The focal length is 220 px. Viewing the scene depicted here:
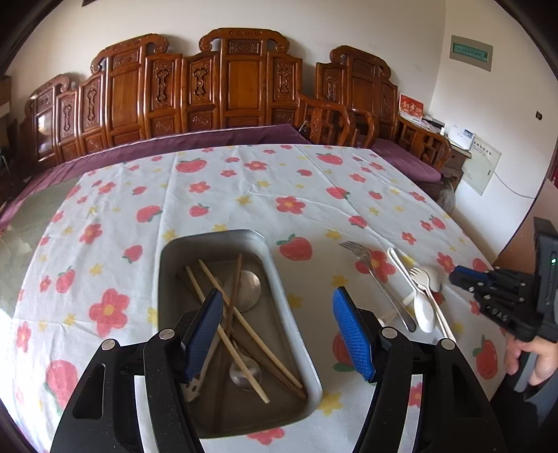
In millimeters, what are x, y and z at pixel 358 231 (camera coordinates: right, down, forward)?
(139, -10, 357)

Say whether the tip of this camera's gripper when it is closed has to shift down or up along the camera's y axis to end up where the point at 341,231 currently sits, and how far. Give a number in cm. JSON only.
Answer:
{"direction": "up", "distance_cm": 4.4}

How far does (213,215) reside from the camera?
0.348 m

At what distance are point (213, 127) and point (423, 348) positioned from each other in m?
1.272

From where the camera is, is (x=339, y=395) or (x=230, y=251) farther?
(x=230, y=251)

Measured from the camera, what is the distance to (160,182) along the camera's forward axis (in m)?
0.412

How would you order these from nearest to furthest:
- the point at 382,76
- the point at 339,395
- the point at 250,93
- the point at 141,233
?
the point at 339,395 < the point at 141,233 < the point at 250,93 < the point at 382,76

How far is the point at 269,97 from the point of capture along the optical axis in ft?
3.427

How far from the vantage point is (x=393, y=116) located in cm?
128.0

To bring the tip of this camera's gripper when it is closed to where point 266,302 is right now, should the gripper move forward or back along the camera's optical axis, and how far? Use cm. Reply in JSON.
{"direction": "forward", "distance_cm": 11.3}

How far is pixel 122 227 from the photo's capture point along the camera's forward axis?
0.996 feet

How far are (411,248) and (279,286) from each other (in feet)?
0.920

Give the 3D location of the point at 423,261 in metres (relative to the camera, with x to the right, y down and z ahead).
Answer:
(0.259, 0.044, 0.319)

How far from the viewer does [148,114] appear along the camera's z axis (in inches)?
34.80

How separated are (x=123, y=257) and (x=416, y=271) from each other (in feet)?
1.473

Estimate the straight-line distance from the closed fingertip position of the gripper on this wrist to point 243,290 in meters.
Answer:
0.116

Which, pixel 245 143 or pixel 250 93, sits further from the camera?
pixel 250 93

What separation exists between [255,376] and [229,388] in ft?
0.108

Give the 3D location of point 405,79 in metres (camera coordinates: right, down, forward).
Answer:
(1.034, -1.283, 1.155)

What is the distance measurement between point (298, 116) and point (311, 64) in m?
0.403

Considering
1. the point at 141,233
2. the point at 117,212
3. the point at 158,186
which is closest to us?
the point at 141,233

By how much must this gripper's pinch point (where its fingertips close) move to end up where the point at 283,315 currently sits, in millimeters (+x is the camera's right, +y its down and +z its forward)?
(5, 44, 77)

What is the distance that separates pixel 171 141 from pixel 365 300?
3.470 feet

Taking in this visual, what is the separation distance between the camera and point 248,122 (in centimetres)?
110.2

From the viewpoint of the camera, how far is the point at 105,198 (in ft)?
1.178

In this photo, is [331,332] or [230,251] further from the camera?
[230,251]

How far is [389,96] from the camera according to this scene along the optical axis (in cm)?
119.3
